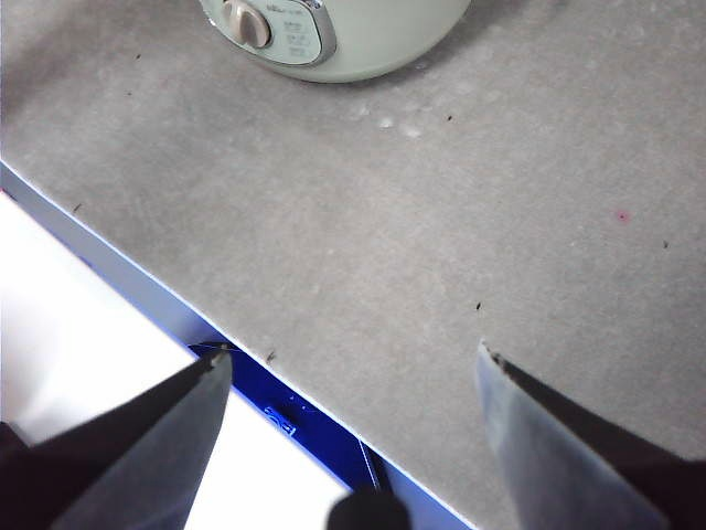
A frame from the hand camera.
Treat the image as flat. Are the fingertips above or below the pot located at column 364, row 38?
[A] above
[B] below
[B]
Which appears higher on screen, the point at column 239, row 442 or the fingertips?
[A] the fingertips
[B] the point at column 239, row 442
[A]
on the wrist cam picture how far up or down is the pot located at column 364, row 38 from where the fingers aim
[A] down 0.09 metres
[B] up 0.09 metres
[B]
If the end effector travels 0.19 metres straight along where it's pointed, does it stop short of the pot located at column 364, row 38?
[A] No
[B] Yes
[B]
